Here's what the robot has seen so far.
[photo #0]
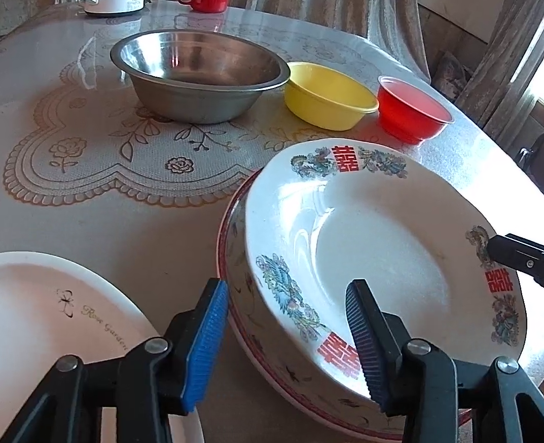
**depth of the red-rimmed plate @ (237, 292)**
12.7cm.

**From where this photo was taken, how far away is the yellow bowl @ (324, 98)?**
27.9cm.

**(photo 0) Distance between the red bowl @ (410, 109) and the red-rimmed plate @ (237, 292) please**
30.1cm.

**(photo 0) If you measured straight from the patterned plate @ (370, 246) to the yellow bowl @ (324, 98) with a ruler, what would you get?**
15.6cm.

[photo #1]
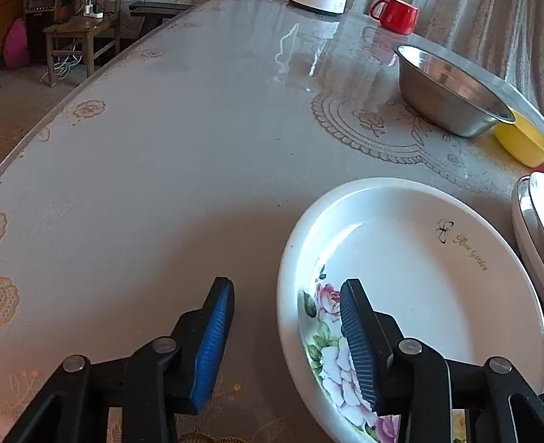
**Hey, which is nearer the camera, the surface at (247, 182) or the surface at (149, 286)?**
The surface at (149, 286).

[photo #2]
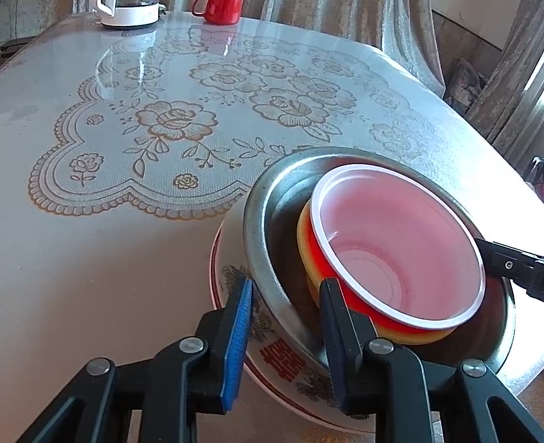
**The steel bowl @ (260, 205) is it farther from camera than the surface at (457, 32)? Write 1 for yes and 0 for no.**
0

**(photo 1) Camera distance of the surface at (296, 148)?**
21.1cm.

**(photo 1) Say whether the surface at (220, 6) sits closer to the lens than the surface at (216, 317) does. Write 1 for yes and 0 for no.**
0

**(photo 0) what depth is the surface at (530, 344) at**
18.9cm.

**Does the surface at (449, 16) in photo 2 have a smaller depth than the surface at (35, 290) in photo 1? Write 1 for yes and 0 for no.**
0

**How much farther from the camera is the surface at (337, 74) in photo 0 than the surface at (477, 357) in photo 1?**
23.3cm.

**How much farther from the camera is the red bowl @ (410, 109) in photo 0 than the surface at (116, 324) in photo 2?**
15.4cm.

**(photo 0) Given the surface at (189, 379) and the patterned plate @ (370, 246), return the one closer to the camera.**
The surface at (189, 379).

